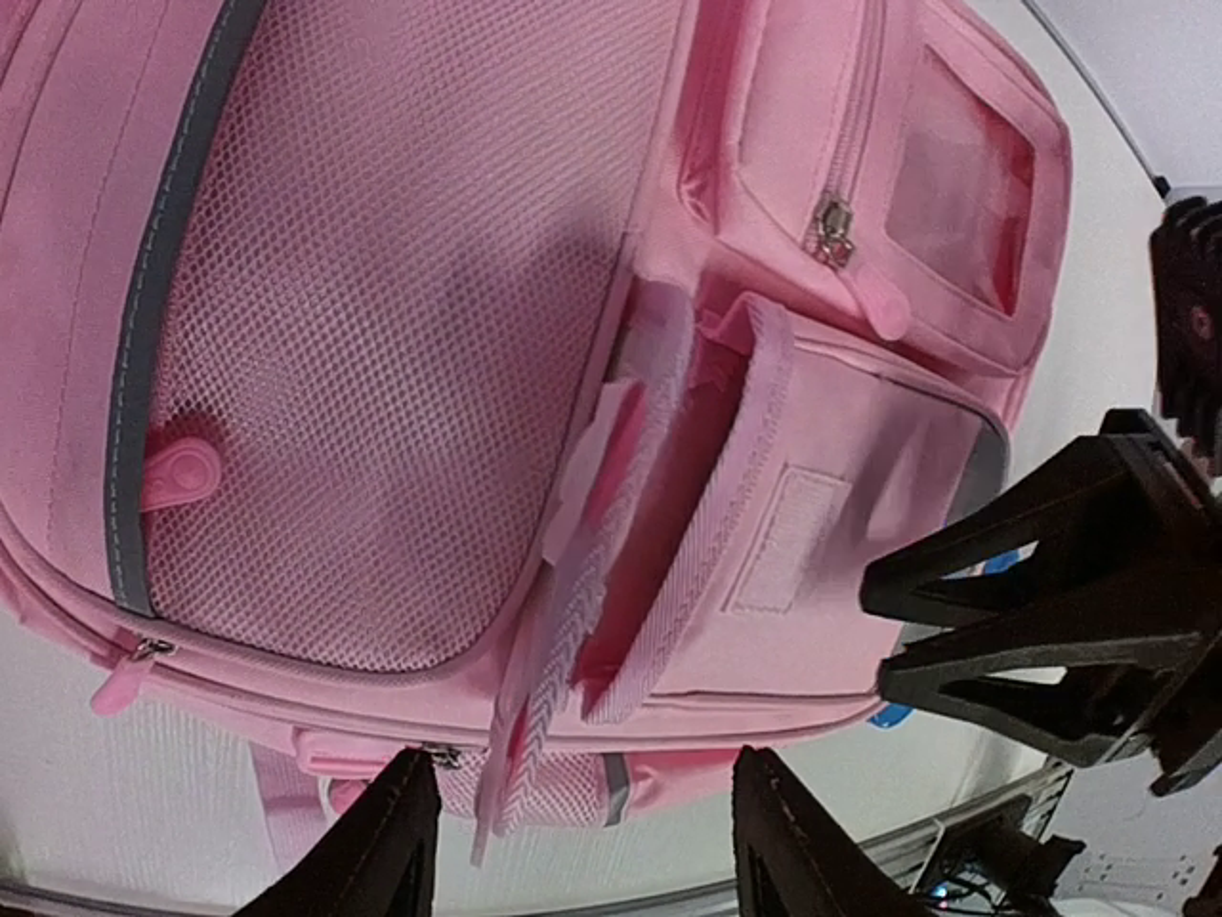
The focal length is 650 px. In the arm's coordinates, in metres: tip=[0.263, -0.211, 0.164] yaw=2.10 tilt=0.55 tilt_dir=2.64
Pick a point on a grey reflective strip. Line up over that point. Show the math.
Grey reflective strip: pixel (617, 765)
Where the gripper would land: (471, 623)
Gap right in the picture ≈ 0.068 m
Gap up in the picture ≈ -0.099 m
Picture right, in the arm's axes = (cos(yaw), sin(yaw)) = (cos(2.10), sin(2.10)) = (-0.505, 0.863)
Picture up, in the arm's axes = (-sin(yaw), cos(yaw)) = (-0.863, -0.505)
Move = gap right × picture right + gap up × picture up = 0.068 × (-0.505, 0.863) + (-0.099) × (-0.863, -0.505) = (0.051, 0.109) m
Goal = tip + move = (0.263, -0.211) + (0.051, 0.109) = (0.314, -0.102) m
Distance to move = √(0.051² + 0.109²) = 0.120 m
Lined up before moving (within 0.02 m)? 0.120 ≥ 0.02, so no
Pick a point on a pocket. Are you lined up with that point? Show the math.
Pocket: pixel (753, 619)
Where the gripper would land: (471, 623)
Gap right in the picture ≈ 0.074 m
Gap up in the picture ≈ -0.010 m
Picture right, in the arm's axes = (cos(yaw), sin(yaw)) = (cos(2.10), sin(2.10)) = (-0.505, 0.863)
Picture up, in the arm's axes = (-sin(yaw), cos(yaw)) = (-0.863, -0.505)
Move = gap right × picture right + gap up × picture up = 0.074 × (-0.505, 0.863) + (-0.010) × (-0.863, -0.505) = (-0.029, 0.069) m
Goal = tip + move = (0.263, -0.211) + (-0.029, 0.069) = (0.234, -0.142) m
Distance to move = √((-0.029)² + 0.069²) = 0.075 m
Lined up (within 0.02 m)? 0.075 ≥ 0.02, so no
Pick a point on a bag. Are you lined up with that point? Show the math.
Bag: pixel (489, 367)
Where the gripper would land: (471, 623)
Gap right in the picture ≈ 0.005 m
Gap up in the picture ≈ 0.060 m
Picture right, in the arm's axes = (cos(yaw), sin(yaw)) = (cos(2.10), sin(2.10)) = (-0.505, 0.863)
Picture up, in the arm's axes = (-sin(yaw), cos(yaw)) = (-0.863, -0.505)
Move = gap right × picture right + gap up × picture up = 0.005 × (-0.505, 0.863) + 0.060 × (-0.863, -0.505) = (-0.054, -0.026) m
Goal = tip + move = (0.263, -0.211) + (-0.054, -0.026) = (0.209, -0.237) m
Distance to move = √((-0.054)² + (-0.026)²) = 0.060 m
Lined up (within 0.02 m)? 0.060 ≥ 0.02, so no
